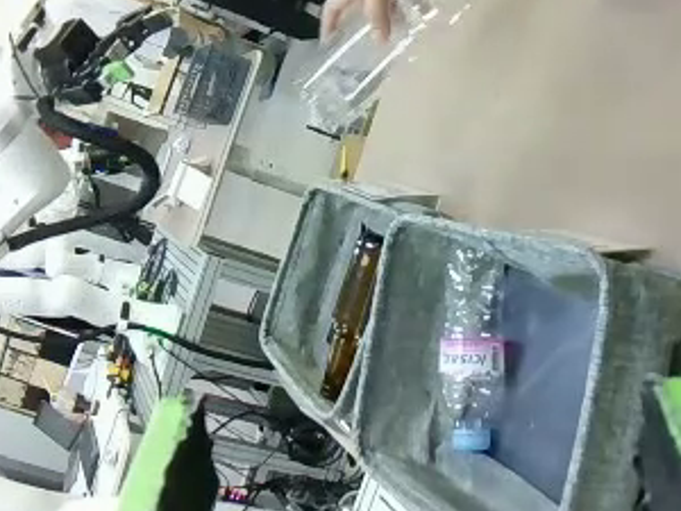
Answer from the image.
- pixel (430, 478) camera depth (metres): 0.68
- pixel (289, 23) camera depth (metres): 4.50
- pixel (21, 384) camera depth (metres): 3.31
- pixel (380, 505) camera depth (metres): 1.09
